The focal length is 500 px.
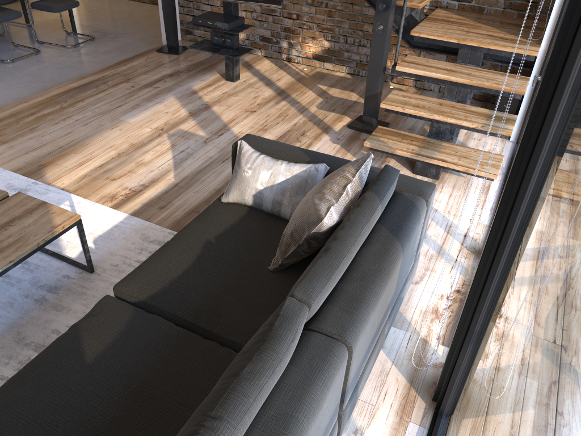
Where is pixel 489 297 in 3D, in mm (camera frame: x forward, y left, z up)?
(1445, -573, -205)

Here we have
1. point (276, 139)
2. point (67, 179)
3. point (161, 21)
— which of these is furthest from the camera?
point (161, 21)

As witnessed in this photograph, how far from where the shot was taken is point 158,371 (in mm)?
1622

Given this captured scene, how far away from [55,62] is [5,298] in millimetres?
4014

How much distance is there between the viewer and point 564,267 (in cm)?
47

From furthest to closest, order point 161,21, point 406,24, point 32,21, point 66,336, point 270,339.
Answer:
point 32,21, point 161,21, point 406,24, point 66,336, point 270,339

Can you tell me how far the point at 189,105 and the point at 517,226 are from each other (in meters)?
3.45

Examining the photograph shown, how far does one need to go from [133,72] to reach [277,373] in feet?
13.9

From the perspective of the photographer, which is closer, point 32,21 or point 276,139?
point 276,139

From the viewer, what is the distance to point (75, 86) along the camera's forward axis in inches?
176

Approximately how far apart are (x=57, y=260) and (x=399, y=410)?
1.82m

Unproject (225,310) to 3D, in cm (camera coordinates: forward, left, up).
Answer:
(187, 24, -31)

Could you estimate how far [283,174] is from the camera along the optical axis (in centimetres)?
227

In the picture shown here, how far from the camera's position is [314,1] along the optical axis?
4.79 meters

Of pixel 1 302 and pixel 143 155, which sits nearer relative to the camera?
pixel 1 302

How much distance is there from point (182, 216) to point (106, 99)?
1.92m

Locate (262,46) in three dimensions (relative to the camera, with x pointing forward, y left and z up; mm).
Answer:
(5288, 289, 1885)

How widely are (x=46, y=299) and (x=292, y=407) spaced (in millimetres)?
1574

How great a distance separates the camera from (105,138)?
3.71m

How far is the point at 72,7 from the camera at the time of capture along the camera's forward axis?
19.4 ft

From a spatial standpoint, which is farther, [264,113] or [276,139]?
[264,113]

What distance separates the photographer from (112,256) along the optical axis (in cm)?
263

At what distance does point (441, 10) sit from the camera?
13.8 ft
